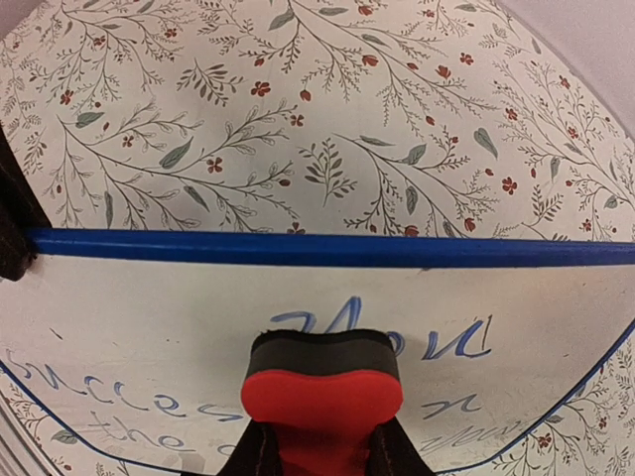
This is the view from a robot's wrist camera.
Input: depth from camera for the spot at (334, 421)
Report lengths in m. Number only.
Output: 0.073
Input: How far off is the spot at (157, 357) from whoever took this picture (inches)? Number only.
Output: 3.6
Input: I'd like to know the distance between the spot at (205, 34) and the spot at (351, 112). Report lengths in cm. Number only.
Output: 16.8
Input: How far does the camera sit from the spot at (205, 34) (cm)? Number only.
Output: 27.9
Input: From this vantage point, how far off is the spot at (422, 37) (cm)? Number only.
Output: 29.6
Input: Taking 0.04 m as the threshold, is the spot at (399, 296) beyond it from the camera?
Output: yes
